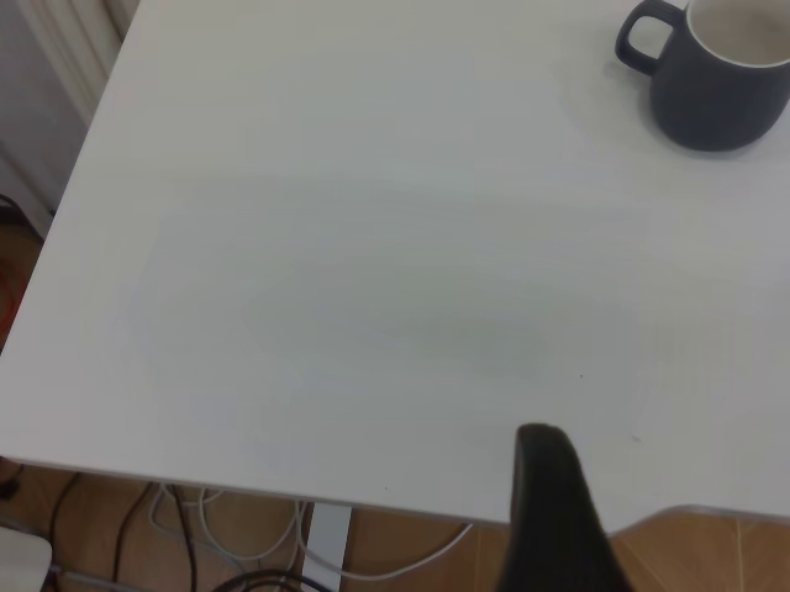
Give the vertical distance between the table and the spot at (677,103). 39 mm
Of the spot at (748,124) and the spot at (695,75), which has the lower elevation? The spot at (748,124)
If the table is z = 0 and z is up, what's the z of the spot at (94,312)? 0 mm
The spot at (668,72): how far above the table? 53 mm
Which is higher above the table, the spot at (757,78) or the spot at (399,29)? The spot at (757,78)
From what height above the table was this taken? 485 mm
